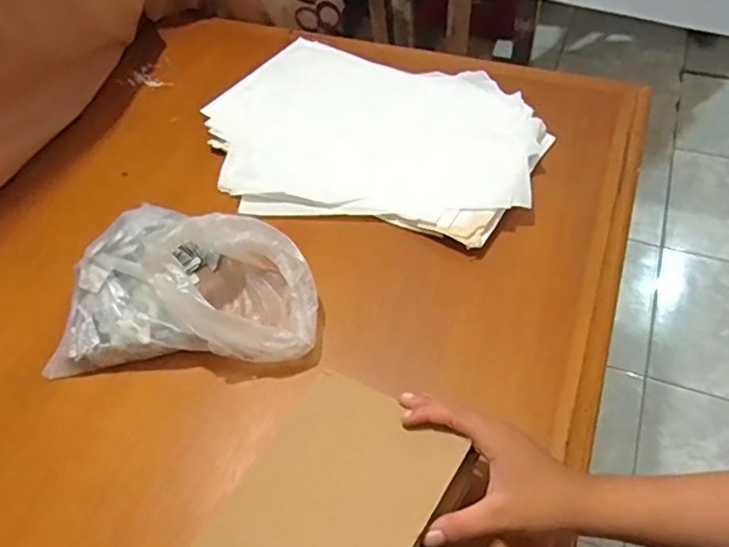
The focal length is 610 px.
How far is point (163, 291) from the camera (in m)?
0.57
